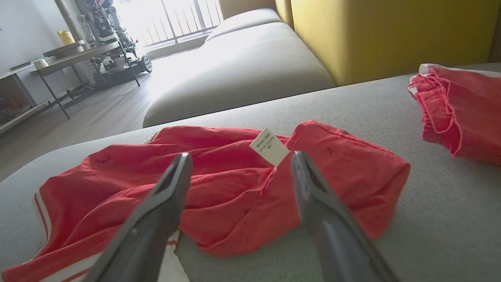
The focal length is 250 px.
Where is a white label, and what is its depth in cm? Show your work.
Location: (267, 144)
Edges: (257, 136), (282, 159)
Size in pixels = √((282 − 257)² + (159 − 136)²) = 34 px
True size ≈ 2.9 cm
Depth = focal length × true size ÷ size in pixels = 250 × 2.9 ÷ 34 = 21.3 cm
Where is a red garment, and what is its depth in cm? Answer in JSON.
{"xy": [240, 212], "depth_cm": 20.9}
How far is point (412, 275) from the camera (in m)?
0.164
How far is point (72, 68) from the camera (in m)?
2.686
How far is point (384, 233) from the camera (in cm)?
19.2
